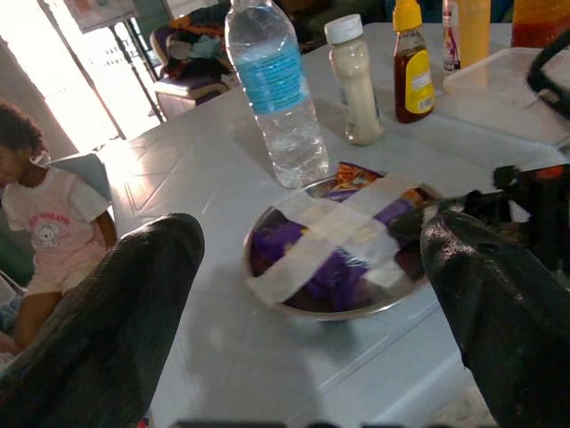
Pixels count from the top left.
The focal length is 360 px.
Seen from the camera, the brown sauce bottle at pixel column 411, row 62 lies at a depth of forty-two centimetres.
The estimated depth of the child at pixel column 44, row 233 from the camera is one hundred three centimetres.
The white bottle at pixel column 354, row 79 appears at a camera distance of forty centimetres.
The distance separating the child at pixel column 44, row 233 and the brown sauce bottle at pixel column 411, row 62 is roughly one hundred seven centimetres.
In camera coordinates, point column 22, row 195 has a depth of one hundred two centimetres.
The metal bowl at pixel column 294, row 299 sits twenty-four centimetres from the camera.
